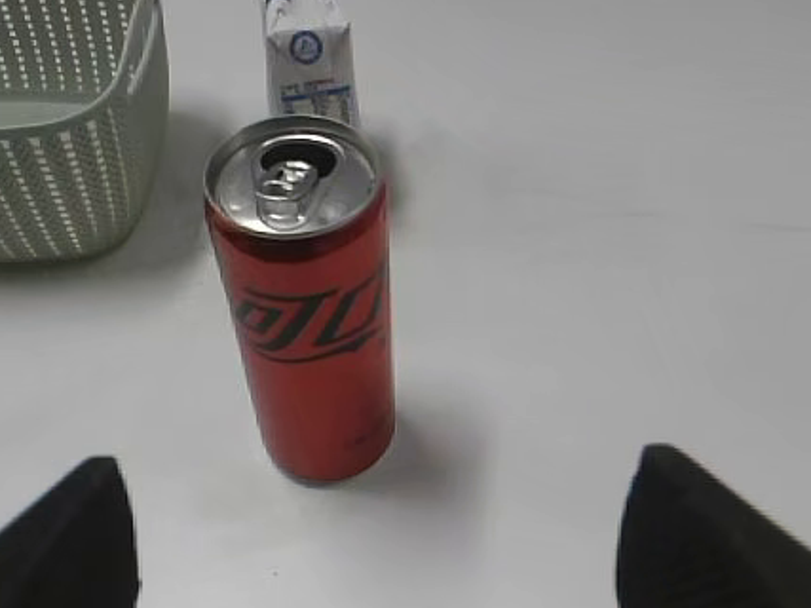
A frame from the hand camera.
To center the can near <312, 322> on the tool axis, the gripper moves 2cm left and 4cm down.
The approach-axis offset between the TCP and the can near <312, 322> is 16cm.
